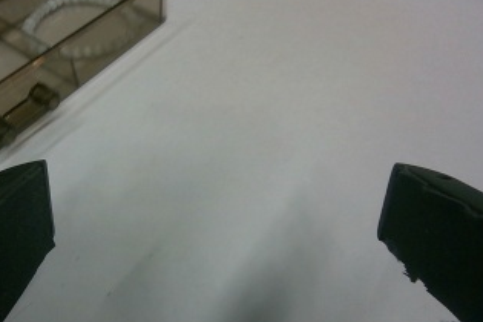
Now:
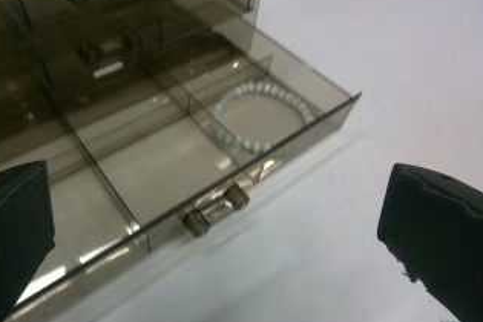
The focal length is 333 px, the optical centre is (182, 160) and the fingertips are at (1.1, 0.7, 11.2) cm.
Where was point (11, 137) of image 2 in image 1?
out of view
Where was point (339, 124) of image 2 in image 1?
[161, 15]
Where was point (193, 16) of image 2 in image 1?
out of view
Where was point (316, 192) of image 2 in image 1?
[144, 81]
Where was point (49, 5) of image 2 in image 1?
out of view
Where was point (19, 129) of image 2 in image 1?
out of view
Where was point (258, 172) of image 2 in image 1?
[70, 71]
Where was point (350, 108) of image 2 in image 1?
out of view
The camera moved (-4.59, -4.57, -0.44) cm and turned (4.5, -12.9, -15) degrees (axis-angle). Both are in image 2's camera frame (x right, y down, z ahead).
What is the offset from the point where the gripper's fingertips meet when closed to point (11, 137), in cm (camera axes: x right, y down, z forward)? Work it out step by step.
Match in image 1: out of view, so can't triangulate
Depth by eye ~ 18.6 cm
Right of the camera = (x - centre x) * depth / focal length = (11 - 182) * 18.6 / 333 = -9.6 cm
Down from the camera = (y - centre y) * depth / focal length = (137 - 160) * 18.6 / 333 = -1.3 cm
Offset = (right, down, depth) - fingertips = (-9.6, -1.3, 18.6) - (1.1, 0.7, 11.2) = (-10.7, -2.0, 7.4) cm
Between the fingers? no
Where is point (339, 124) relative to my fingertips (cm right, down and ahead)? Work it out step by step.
Match in image 1: (161, 15)
Lens distortion: small
Corrected for the turn = (161, 15) rotated by (-4.5, 12.9, 15) degrees = (270, 51)
Shift in y = 51 - 124 = -73 px
Pixels from centre = 51 - 160 = -109 px
Depth = (focal length * move down - pixels from centre * move ahead) / shift = (333 * (-4.57) - (-109) * (-0.44)) / (-73) = (-1521.81 - 47.96) / (-73) = -1569.77 / (-73) = 21.5 cm
Right of the camera = (x - centre x) * depth / focal length = (339 - 182) * 21.5 / 333 = 10.1 cm
Down from the camera = (y - centre y) * depth / focal length = (124 - 160) * 21.5 / 333 = -2.3 cm
Offset = (right, down, depth) - fingertips = (10.1, -2.3, 21.5) - (1.1, 0.7, 11.2) = (9.0, -3.0, 10.3) cm
Between the fingers? no
